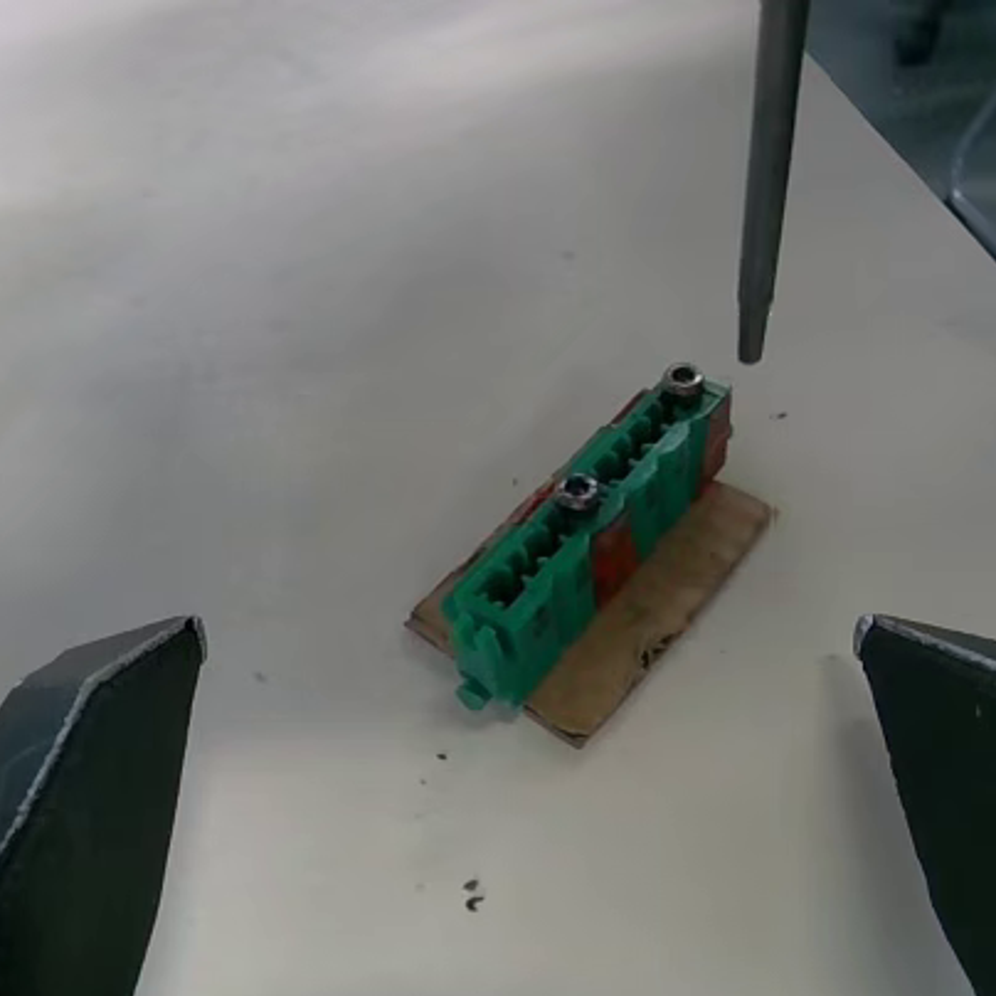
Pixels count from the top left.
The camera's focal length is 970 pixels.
Query: Reply with right or left: which side of the small green plastic block seen at (526, 597) is the cardboard scrap on in the image?
Result: Right
Query: Express, in the camera's frame, the shift needed to bring the cardboard scrap seen at (723, 523) to the location of the screw seen at (575, 494): left/right, up/down, forward/back. (Unit: centimeters) Round it.
Result: 2 centimeters left, 0 centimeters up, 2 centimeters back
